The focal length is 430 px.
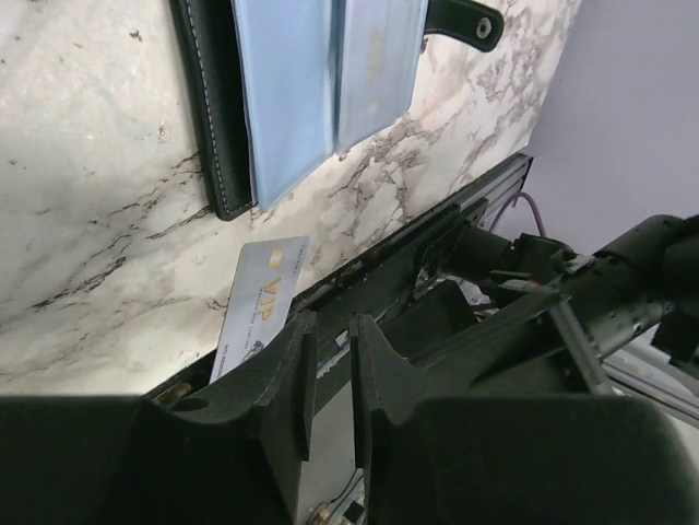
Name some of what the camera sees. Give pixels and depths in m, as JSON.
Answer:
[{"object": "open black leather card holder", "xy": [213, 121], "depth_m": 0.147}]

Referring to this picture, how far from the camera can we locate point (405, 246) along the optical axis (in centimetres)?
39.8

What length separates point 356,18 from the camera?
0.577ft

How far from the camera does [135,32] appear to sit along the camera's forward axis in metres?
0.119

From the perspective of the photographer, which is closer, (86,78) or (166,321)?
(86,78)

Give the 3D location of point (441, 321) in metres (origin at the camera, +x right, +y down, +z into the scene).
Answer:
(0.063, 0.038, 0.307)

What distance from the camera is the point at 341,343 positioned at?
36.3 cm

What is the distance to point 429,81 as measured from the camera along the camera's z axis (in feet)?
0.944

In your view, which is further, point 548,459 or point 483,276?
point 483,276

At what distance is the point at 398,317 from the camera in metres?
0.307

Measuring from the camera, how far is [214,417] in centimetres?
6.1

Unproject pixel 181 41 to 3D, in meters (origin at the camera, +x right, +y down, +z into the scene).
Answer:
(-0.053, -0.070, 0.131)

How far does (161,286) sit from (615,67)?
671 mm

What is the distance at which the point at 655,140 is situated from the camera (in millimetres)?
598

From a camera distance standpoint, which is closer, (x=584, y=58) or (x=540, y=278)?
(x=540, y=278)

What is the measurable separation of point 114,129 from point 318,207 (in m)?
0.125

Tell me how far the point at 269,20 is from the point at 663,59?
2.081 feet

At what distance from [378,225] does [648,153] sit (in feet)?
1.696
